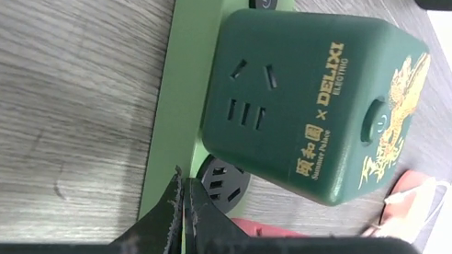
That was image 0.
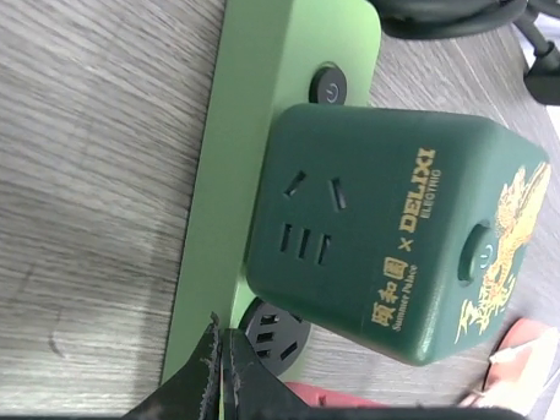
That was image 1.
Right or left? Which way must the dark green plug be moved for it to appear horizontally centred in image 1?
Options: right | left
left
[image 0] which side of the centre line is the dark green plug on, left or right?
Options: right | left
right
